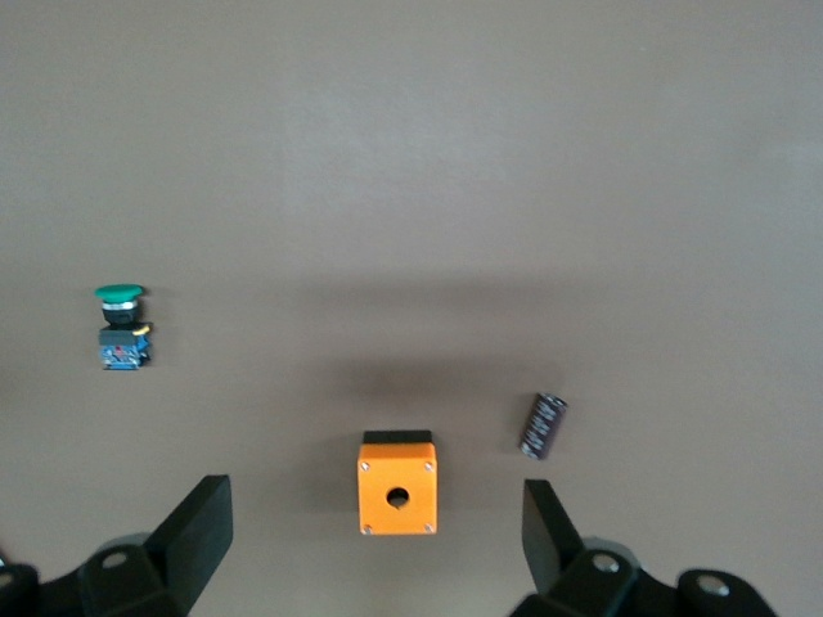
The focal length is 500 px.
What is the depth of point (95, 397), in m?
0.502
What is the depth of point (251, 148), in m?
0.454
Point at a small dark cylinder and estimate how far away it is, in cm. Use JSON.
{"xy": [547, 414], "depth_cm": 49.5}
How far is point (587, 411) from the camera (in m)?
0.518
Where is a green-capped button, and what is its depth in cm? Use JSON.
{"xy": [112, 295], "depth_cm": 45.4}
